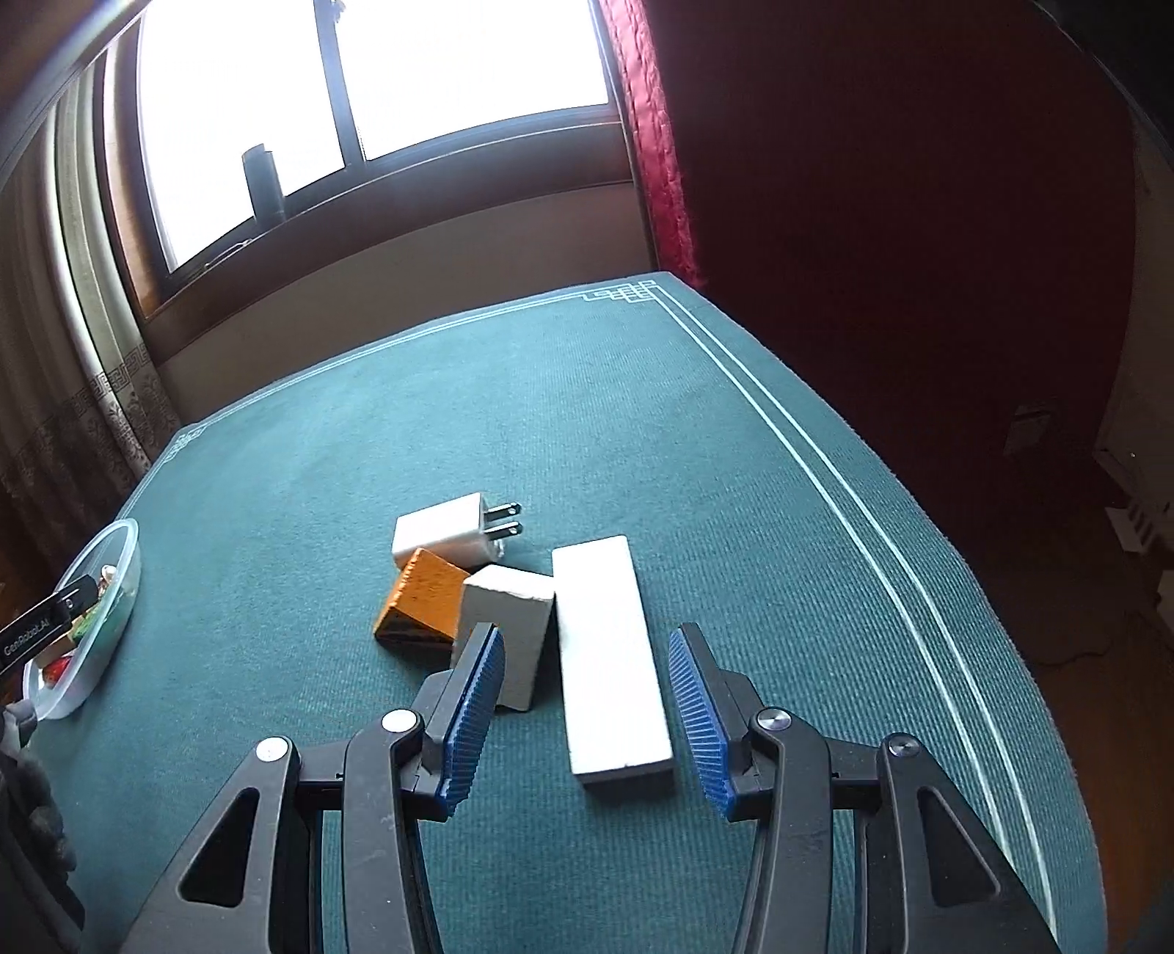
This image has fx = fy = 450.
- farther object (the white bar at (617,730) | the white charger at (462,531)): the white charger
- required jaw opening for the white bar at (617,730): 1.1 in
